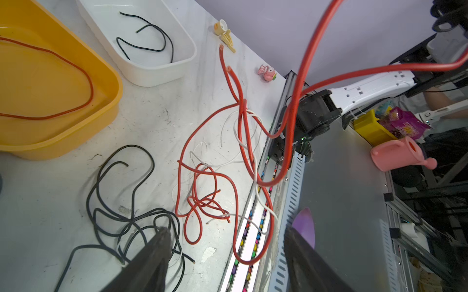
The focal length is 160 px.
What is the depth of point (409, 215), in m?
0.604
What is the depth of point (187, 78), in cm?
40.5
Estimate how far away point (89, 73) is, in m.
0.288
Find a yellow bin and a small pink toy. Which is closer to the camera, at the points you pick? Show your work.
Yellow bin: pixel (44, 87), depth ≈ 26.1 cm
Small pink toy: pixel (267, 71), depth ≈ 52.8 cm
Comparison: 26.1 < 52.8
Answer: yellow bin
